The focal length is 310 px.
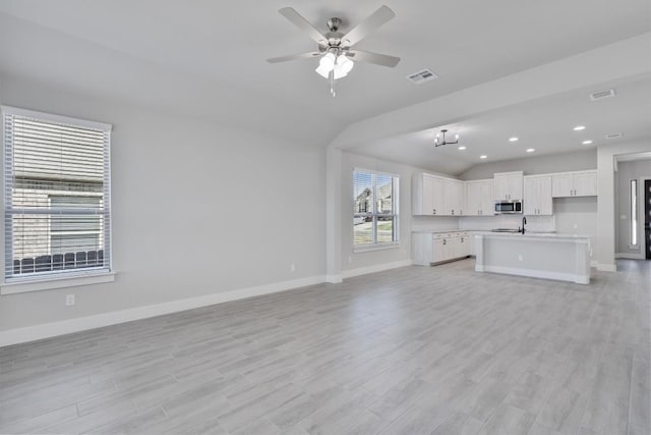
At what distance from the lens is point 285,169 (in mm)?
5551

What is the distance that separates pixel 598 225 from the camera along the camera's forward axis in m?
7.37

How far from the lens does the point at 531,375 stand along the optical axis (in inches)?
99.0

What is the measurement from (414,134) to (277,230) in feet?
11.4

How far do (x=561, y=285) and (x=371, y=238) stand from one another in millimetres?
3731

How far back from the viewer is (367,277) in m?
6.56

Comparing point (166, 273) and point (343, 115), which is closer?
point (166, 273)

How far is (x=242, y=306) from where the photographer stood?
451 centimetres

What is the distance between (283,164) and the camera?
217 inches

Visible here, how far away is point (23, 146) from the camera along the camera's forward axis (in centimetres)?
323

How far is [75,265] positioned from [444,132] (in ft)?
21.2

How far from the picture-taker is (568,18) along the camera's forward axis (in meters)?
2.68

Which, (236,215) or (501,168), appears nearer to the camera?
(236,215)

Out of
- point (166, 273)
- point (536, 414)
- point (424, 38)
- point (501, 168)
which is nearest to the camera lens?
point (536, 414)

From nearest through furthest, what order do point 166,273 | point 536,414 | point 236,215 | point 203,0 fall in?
point 536,414, point 203,0, point 166,273, point 236,215

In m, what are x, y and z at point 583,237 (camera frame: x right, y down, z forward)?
(4.89, 0.39, 5.81)

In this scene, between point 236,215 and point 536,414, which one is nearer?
point 536,414

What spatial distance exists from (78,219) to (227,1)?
2.91 m

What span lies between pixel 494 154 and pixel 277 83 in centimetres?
700

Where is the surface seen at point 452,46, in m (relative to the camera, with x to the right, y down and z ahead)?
(1.29, -1.74, 3.12)

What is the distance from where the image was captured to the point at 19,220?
10.5 feet

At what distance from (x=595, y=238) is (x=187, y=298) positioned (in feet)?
32.4

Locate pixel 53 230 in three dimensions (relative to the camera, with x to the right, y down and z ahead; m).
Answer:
(-3.01, 0.15, 3.39)
